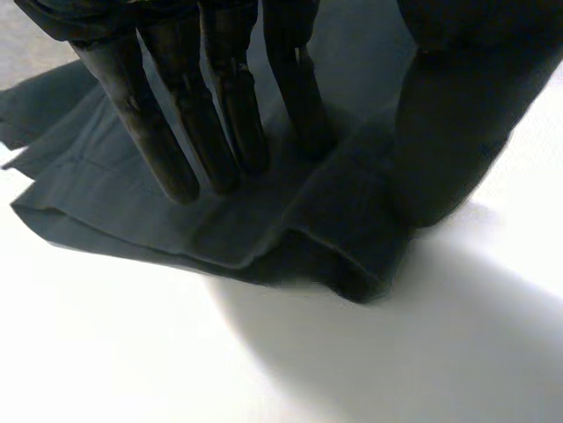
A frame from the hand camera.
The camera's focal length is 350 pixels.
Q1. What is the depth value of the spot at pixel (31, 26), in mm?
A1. 595 mm

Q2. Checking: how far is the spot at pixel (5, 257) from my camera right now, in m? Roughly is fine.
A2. 0.33 m

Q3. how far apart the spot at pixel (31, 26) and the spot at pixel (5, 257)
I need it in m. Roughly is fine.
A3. 0.48 m

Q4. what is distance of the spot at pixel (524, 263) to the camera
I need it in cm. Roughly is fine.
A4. 21 cm

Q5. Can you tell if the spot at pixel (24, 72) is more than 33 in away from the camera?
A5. no

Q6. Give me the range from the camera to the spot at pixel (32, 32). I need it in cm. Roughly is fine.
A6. 60 cm

